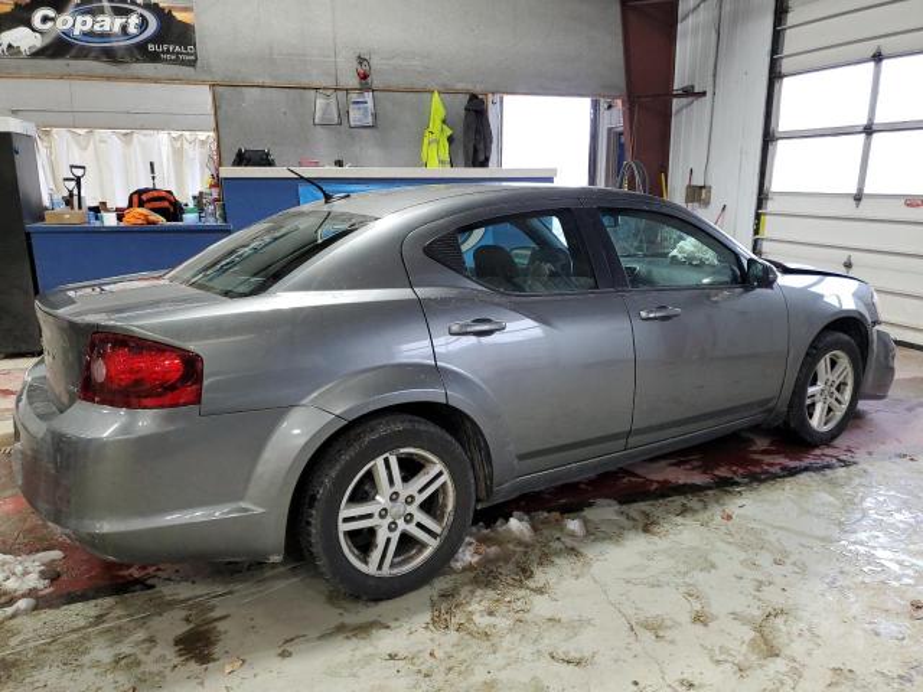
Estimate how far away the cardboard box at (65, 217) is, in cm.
577.3
